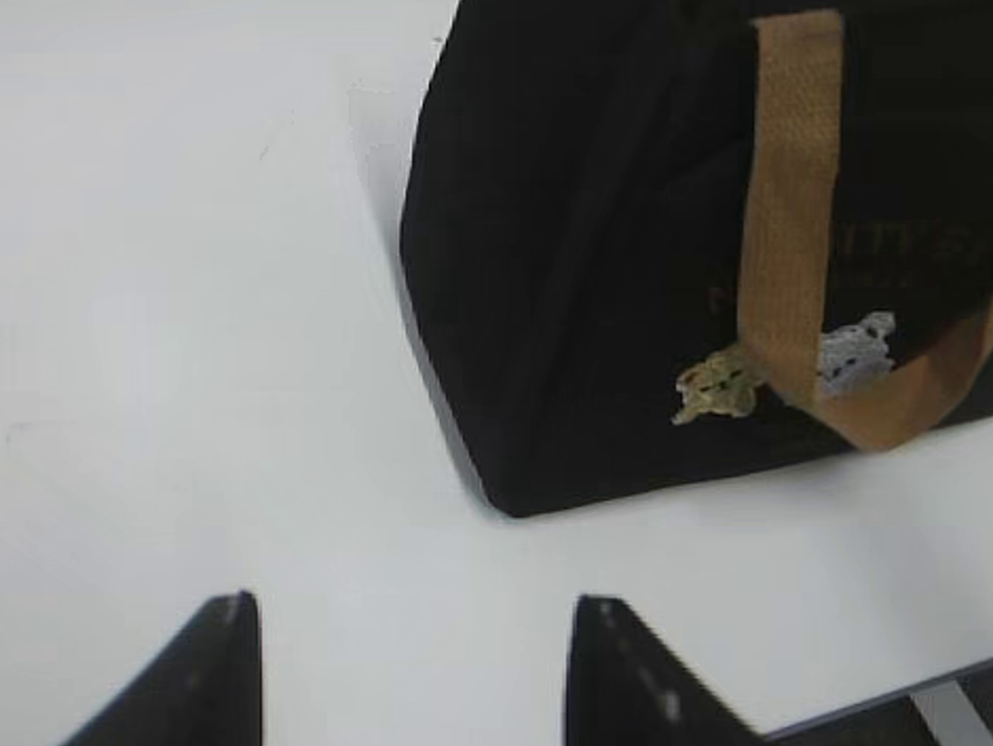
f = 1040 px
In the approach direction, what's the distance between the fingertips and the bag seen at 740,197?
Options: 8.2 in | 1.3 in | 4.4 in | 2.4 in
8.2 in
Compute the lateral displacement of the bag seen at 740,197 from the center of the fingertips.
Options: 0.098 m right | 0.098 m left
0.098 m right
